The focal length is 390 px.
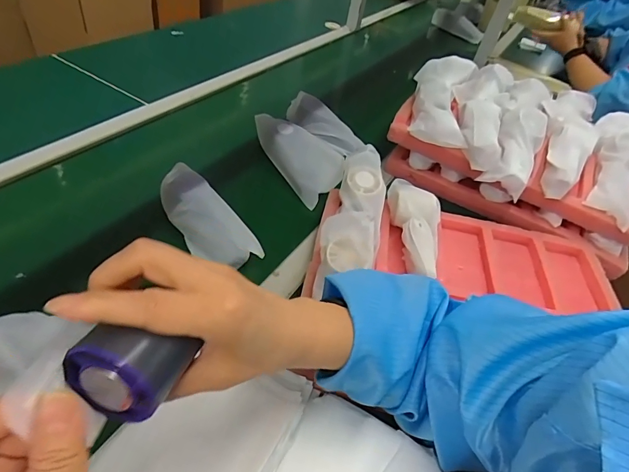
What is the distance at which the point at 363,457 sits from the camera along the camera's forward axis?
0.347 m

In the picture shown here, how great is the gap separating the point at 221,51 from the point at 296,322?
101.7cm

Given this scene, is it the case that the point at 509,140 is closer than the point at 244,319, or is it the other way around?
the point at 244,319

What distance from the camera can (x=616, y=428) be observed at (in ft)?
0.577

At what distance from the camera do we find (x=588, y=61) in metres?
1.147

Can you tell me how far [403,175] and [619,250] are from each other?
0.362 metres

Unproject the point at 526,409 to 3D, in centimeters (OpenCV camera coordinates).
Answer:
(14.3, 11.7, 26.5)

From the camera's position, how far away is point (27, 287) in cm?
43.4

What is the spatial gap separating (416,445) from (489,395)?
0.114 m

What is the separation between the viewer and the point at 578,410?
0.700 feet

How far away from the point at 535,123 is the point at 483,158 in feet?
0.462

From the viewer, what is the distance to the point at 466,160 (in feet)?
2.126

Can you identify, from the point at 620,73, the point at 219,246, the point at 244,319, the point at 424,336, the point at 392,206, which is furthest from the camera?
the point at 620,73

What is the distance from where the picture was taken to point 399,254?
1.876 ft

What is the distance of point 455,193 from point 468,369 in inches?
18.10

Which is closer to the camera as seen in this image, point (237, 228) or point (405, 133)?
point (237, 228)

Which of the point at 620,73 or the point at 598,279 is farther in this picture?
the point at 620,73

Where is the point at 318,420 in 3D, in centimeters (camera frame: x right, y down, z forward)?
(0.4, 17.0, 36.5)

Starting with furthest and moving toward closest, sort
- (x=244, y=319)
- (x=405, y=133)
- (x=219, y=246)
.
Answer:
(x=405, y=133) > (x=219, y=246) > (x=244, y=319)

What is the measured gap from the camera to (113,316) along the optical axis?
0.638 ft

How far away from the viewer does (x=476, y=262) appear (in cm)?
59.6

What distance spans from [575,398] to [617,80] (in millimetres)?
1127

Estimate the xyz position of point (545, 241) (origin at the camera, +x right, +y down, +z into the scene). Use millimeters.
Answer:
(368, 9, 627)
